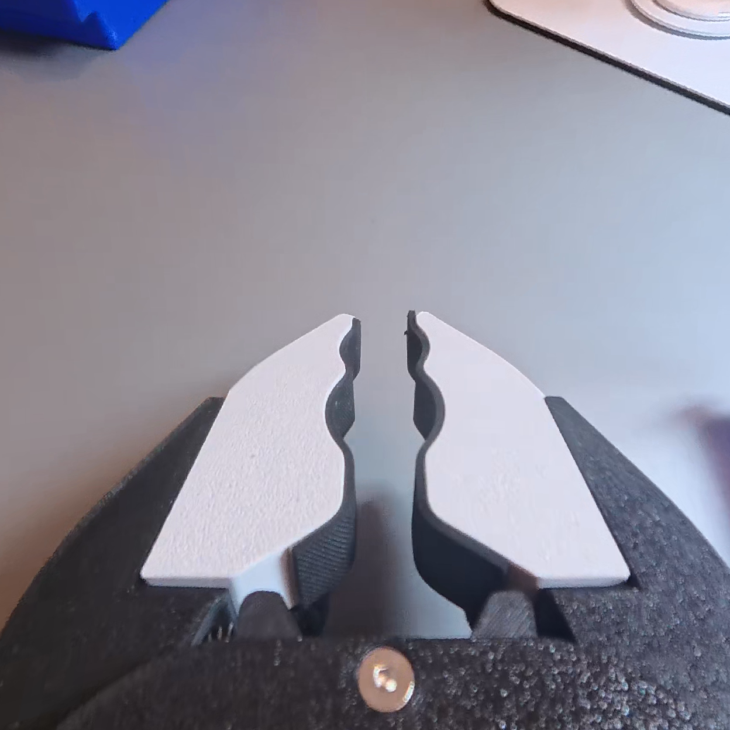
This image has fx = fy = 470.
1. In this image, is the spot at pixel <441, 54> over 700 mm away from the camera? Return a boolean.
False
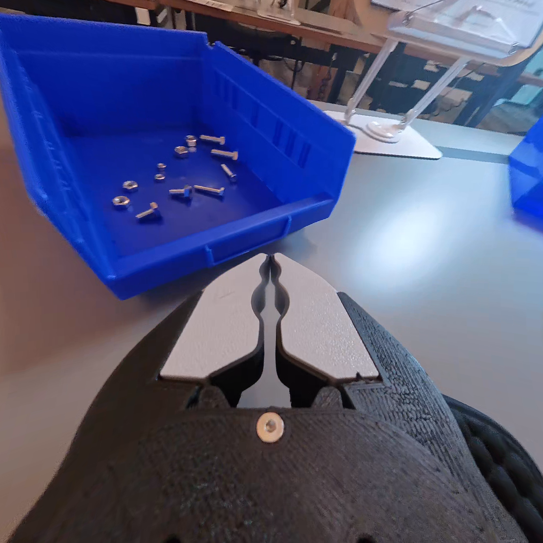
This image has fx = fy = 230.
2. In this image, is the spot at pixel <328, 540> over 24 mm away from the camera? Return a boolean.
True
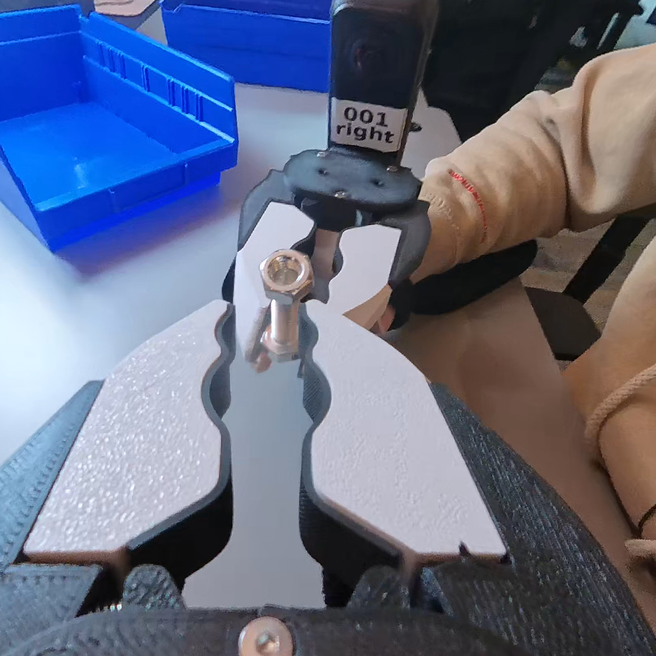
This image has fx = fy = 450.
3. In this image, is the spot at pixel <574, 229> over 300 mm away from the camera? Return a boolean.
True
